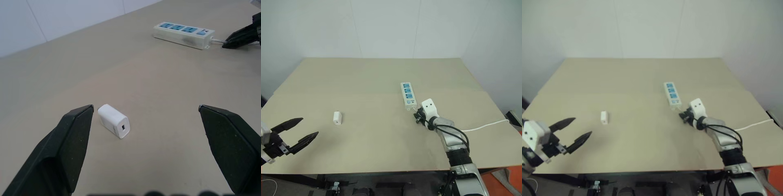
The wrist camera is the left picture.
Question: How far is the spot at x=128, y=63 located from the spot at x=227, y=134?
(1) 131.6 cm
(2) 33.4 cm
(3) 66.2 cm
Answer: (2)

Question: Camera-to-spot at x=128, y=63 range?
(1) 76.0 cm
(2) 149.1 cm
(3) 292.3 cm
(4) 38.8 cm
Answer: (4)

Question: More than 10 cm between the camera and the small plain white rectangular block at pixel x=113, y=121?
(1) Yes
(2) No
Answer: (1)

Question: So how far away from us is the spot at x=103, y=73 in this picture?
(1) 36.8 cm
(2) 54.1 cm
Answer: (1)

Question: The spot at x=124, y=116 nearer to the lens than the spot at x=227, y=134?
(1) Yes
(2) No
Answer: (2)

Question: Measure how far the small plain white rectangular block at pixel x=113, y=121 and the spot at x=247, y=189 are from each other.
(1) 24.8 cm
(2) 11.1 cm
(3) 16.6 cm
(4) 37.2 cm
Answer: (3)

